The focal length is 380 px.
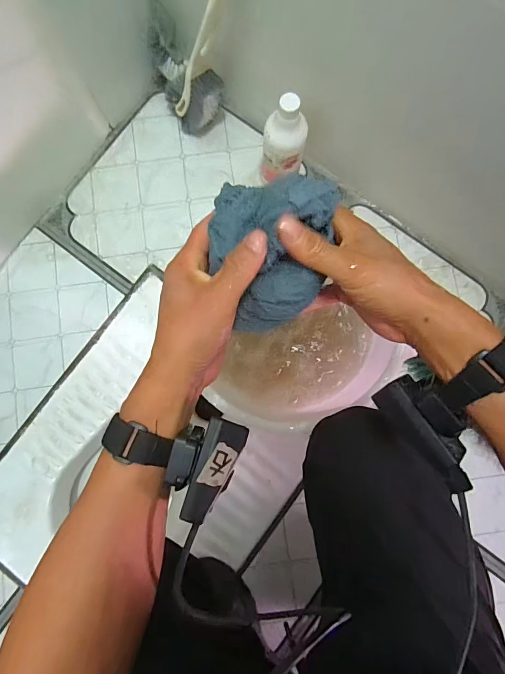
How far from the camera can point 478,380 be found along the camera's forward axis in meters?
0.252

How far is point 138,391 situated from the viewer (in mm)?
274

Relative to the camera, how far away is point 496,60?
0.519 meters

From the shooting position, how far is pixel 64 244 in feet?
2.309

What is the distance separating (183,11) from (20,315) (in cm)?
57.5

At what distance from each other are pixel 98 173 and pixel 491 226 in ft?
2.291

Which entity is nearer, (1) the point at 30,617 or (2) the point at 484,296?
(1) the point at 30,617

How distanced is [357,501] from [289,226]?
0.290 m

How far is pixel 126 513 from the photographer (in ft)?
0.842

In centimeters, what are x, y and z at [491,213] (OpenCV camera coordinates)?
(37.7, -19.5, 60.1)

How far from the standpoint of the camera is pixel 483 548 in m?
0.641

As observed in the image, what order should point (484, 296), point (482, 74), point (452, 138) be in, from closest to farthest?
point (482, 74), point (452, 138), point (484, 296)

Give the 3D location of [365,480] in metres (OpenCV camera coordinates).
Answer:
(0.117, 0.148, 0.392)

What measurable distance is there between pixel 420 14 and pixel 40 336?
78.8cm

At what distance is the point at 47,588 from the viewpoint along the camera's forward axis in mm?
238

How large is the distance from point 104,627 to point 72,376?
0.511 metres

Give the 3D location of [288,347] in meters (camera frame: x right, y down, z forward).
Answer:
(0.052, 0.016, 0.549)

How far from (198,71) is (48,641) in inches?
27.69

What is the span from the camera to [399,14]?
22.02 inches

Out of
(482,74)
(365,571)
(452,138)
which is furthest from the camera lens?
(452,138)

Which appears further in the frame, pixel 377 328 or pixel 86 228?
pixel 86 228

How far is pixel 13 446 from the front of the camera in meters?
0.660
